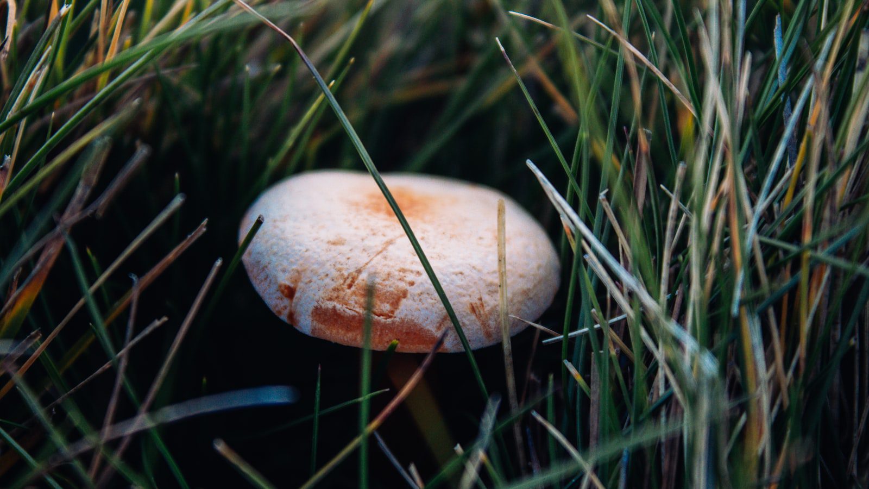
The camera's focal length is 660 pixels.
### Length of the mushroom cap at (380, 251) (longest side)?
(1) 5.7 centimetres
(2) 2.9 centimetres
1

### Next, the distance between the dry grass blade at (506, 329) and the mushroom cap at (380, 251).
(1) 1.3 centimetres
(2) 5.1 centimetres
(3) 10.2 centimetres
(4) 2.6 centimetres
4

